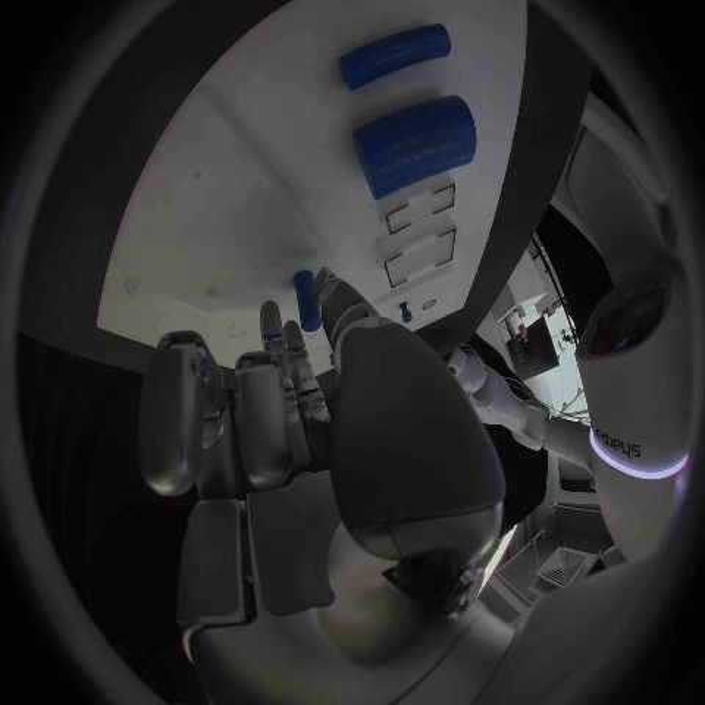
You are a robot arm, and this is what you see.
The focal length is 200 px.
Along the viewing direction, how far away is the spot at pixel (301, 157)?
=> approximately 9 cm
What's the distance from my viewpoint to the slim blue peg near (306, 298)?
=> approximately 14 cm
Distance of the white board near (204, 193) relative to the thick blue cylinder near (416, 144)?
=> approximately 10 cm
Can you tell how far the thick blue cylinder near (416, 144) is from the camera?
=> approximately 7 cm
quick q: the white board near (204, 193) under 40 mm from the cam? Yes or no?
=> no
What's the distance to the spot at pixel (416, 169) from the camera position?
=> approximately 8 cm
